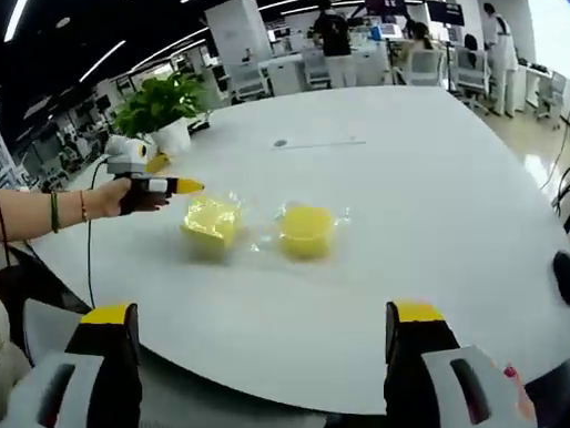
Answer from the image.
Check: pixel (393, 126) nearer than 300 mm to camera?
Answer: No.
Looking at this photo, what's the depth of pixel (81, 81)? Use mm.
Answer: Approximately 3222 mm.
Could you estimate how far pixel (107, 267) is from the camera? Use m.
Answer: Approximately 0.424 m.
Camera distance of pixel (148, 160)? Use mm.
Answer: Approximately 711 mm.
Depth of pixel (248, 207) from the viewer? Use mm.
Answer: Approximately 473 mm.
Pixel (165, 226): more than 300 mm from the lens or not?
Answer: Yes.
